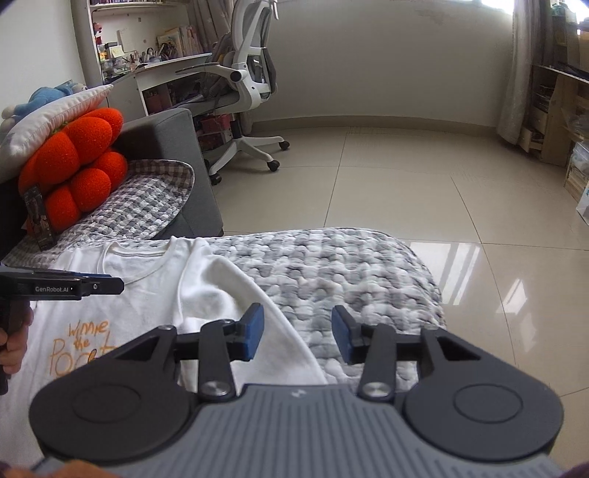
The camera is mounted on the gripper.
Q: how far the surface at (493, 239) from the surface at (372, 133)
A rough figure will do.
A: 1215 millimeters
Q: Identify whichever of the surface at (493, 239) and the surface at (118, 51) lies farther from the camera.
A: The surface at (118, 51)
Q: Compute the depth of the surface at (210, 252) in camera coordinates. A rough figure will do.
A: 326 millimeters
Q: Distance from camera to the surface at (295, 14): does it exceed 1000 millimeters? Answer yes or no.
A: Yes
